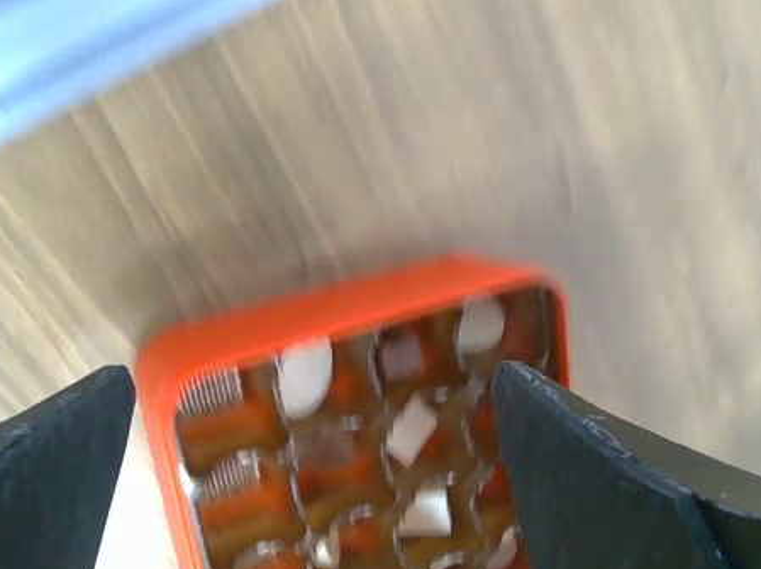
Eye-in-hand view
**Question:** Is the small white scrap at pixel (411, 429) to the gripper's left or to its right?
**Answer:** Right

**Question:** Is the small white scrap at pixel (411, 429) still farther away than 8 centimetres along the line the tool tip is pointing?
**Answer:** No

